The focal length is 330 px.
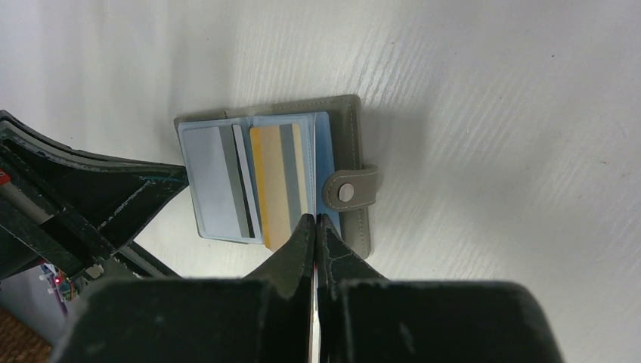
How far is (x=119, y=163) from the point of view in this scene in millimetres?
223

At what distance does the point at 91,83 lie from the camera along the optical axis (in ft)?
1.027

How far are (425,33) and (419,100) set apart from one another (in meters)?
0.033

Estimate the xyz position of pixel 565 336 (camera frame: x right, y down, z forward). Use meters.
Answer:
(0.129, 0.080, 0.169)

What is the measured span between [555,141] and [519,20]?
0.057 meters

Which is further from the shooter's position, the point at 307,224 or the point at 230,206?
the point at 230,206

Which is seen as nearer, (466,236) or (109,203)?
(466,236)

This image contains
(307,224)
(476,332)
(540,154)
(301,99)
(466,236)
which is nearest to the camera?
(476,332)

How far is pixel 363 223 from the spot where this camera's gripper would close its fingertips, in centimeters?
6.5

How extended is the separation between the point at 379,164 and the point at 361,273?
12.0 cm

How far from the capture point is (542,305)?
0.170 m

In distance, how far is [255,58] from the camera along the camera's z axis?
0.216 metres

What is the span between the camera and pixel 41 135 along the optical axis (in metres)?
0.205

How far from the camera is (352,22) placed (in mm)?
179

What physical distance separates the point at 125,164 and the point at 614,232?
0.923ft

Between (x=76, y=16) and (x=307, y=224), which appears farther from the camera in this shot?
(x=76, y=16)

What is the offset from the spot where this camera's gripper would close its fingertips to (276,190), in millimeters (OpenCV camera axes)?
(-25, -12, 58)

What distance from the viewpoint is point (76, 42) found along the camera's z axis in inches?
12.08

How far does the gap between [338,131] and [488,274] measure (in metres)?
0.118

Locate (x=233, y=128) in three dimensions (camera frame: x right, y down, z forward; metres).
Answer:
(-0.057, -0.036, 0.221)

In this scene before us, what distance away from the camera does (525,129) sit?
153mm

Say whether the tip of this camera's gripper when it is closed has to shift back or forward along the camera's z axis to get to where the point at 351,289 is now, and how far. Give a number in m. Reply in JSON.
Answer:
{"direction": "back", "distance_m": 0.115}

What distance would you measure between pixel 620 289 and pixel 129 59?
362mm

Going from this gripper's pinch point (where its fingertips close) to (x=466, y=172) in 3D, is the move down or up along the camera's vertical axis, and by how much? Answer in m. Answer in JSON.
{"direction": "up", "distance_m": 0.022}

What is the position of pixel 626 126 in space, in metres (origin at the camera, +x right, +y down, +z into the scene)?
(0.129, -0.024, 0.136)

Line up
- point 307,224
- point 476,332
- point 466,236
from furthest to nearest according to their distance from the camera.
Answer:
point 466,236, point 307,224, point 476,332

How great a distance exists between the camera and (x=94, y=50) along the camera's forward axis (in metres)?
0.297
